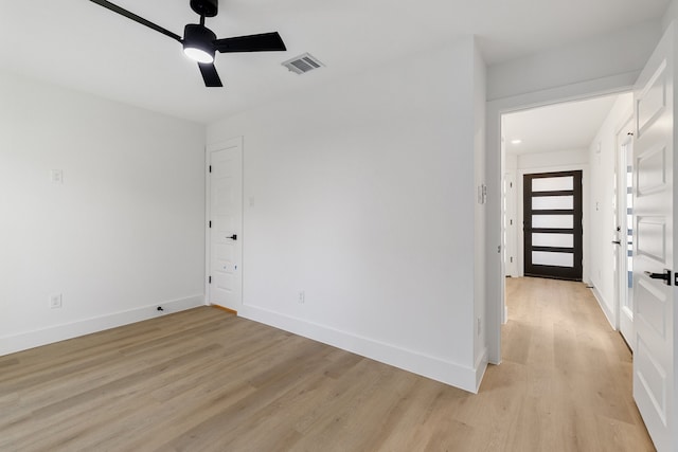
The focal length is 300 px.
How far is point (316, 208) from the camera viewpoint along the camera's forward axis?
120 inches

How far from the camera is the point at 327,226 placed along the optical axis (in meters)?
2.97

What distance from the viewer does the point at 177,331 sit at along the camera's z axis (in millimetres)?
3246

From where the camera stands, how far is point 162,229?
3855mm

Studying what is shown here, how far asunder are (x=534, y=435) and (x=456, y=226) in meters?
1.34

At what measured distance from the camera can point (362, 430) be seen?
5.74ft

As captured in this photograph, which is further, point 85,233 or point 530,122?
point 530,122

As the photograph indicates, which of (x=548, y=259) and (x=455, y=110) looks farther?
(x=548, y=259)

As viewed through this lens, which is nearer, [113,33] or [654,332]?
[654,332]

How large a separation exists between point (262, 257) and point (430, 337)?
2.11 m

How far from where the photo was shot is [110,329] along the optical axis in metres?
3.31

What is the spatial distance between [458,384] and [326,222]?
1.76 metres

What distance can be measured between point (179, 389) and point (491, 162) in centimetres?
305

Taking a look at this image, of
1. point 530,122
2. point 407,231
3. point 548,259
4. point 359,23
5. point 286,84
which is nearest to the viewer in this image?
point 359,23

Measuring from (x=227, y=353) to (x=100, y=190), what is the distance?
92.8 inches

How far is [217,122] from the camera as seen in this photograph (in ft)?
13.5

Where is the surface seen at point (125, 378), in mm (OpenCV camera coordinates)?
(-1664, 1189, 2303)

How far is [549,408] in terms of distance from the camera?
1.94 metres

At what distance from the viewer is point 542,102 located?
2316 mm

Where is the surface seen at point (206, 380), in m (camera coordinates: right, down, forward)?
(-1.02, 1.19, 2.27)

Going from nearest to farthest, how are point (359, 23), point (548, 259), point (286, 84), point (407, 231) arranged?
point (359, 23) → point (407, 231) → point (286, 84) → point (548, 259)

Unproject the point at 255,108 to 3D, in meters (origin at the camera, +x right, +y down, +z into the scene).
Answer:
(-1.02, -1.44, 3.61)

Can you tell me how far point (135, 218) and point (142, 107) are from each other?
1357mm
